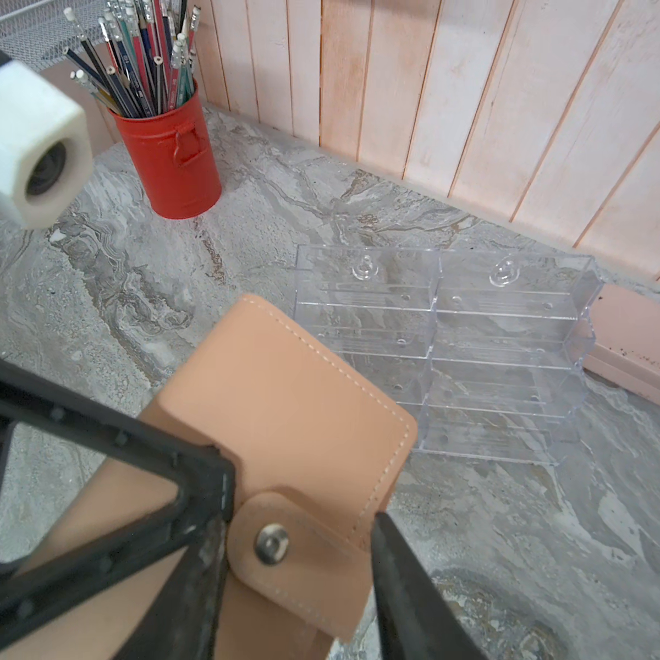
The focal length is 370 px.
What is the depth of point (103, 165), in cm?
52.3
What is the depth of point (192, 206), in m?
0.44
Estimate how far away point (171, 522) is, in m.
0.08
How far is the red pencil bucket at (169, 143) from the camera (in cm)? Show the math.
Real size ~ 10.8 cm
Edge pixels: (158, 116), (186, 218)
Size in pixels = sqrt((186 - 158)**2 + (218 - 116)**2) = 106 px
Depth = focal length * real size / size in pixels = 370 * 10.8 / 106 = 37.7 cm
